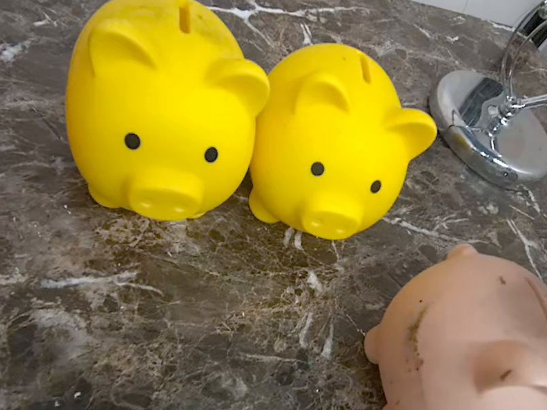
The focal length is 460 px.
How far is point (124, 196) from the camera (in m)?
0.233
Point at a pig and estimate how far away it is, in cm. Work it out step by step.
Pixel: (337, 145)
Edge pixels: (319, 237), (365, 53)
Apparent size = √((365 - 319)² + (237 - 53)²) = 190 px
Actual size ≈ 10.6 cm
Distance = focal length × actual size / apparent size = 460 × 10.6 / 190 = 25.7 cm
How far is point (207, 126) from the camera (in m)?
0.218
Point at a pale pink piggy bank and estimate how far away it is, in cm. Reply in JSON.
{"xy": [496, 386], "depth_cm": 19.4}
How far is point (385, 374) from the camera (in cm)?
25.2
